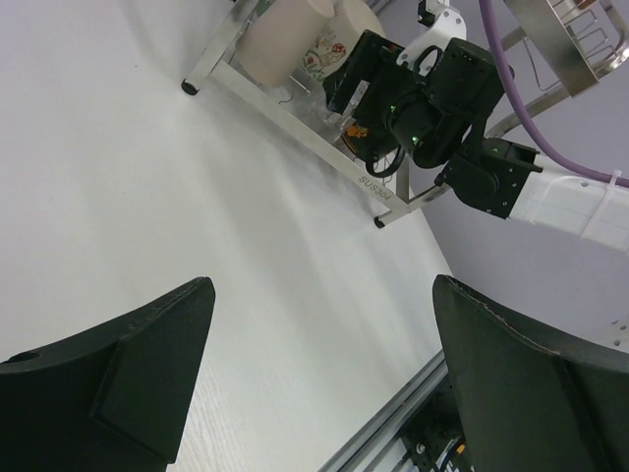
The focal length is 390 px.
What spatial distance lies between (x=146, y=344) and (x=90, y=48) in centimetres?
48.7

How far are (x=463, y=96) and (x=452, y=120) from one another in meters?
0.024

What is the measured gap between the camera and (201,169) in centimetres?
48.7

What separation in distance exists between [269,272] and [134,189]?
0.614 feet

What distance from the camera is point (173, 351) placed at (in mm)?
112

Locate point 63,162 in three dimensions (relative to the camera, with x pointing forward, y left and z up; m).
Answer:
(0.380, 0.256, 0.074)

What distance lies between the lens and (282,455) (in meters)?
0.414

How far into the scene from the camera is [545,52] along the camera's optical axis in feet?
1.412

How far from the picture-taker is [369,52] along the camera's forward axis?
0.431m

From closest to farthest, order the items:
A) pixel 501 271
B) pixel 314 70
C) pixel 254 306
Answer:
pixel 254 306 < pixel 314 70 < pixel 501 271

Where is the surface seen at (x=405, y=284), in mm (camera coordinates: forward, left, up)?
(681, -152, -85)

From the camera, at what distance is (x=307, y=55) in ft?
2.046

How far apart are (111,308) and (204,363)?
0.107 m

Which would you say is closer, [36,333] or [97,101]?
[36,333]

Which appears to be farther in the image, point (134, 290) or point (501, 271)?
point (501, 271)

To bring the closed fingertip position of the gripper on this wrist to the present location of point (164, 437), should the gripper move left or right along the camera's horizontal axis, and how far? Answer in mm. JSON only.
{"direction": "left", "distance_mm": 44}

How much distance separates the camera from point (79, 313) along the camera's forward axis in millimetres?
341

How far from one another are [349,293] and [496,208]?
26.2 cm

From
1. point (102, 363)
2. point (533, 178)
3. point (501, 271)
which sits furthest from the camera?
point (501, 271)

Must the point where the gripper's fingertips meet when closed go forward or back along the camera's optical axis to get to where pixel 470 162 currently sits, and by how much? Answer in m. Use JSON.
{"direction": "forward", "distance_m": 0.229}

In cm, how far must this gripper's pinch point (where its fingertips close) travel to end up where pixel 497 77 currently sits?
29.8

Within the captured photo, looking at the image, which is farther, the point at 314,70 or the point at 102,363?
the point at 314,70

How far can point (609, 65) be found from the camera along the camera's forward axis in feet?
1.550

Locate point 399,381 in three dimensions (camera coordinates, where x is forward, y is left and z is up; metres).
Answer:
(0.579, -0.121, -0.218)

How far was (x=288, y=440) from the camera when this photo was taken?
0.426 m

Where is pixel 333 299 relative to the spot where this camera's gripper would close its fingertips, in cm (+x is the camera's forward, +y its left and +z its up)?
(40.4, -1.9, -7.1)

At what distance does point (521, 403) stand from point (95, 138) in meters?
0.459
